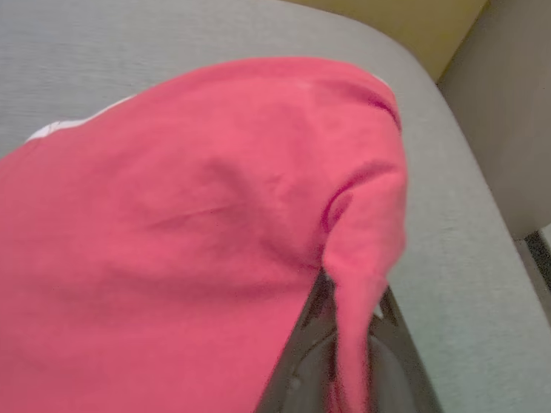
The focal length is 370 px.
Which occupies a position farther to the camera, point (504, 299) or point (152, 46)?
point (152, 46)

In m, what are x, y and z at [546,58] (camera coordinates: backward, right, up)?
(-0.385, 0.310, 0.174)

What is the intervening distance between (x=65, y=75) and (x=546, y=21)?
1.530 feet

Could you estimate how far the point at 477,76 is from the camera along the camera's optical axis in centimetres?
48.3

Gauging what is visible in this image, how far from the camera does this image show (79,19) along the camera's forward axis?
278mm

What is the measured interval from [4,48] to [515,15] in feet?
1.639

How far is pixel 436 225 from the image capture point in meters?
0.229

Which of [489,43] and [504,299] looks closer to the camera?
[504,299]

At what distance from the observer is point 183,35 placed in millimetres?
291

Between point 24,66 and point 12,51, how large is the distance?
0.052 ft

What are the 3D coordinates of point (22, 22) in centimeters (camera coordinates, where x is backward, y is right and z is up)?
(-26.5, -15.6, 11.4)

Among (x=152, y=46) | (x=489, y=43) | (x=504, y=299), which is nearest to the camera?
(x=504, y=299)

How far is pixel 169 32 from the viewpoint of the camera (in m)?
0.290

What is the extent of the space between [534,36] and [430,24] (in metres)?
0.124

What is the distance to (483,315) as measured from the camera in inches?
7.74

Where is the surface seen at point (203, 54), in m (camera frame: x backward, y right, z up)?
(-0.281, -0.049, 0.106)

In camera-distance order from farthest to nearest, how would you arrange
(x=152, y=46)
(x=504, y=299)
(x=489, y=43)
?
1. (x=489, y=43)
2. (x=152, y=46)
3. (x=504, y=299)

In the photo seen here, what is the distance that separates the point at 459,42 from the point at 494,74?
0.069 m

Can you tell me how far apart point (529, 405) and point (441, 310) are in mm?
71

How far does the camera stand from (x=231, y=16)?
1.064ft

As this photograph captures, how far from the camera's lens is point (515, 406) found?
167mm

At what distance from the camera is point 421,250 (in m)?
0.214
